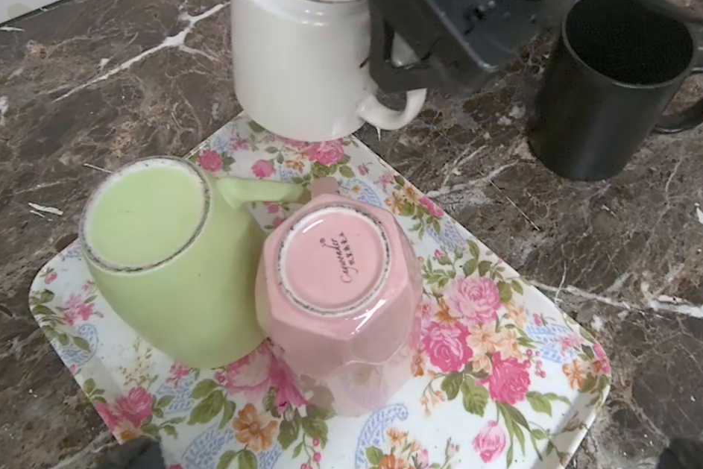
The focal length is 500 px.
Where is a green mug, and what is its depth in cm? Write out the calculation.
Location: (174, 236)
Edges: (153, 345), (203, 171)
Size in pixels = √((203 - 153)² + (345 - 171)²) = 181 px
Physical size ≈ 8.4 cm
Distance from the camera = focal length × physical size / size in pixels = 500 × 8.4 / 181 = 23.2 cm
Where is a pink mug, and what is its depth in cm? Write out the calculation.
Location: (338, 277)
Edges: (273, 341), (413, 251)
Size in pixels = √((413 - 273)² + (341 - 251)²) = 166 px
Physical size ≈ 6.7 cm
Distance from the camera = focal length × physical size / size in pixels = 500 × 6.7 / 166 = 20.2 cm
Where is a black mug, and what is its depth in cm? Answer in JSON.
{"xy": [626, 57], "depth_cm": 34.2}
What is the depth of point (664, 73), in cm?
32.4
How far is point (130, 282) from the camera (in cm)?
21.1
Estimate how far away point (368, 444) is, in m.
0.275
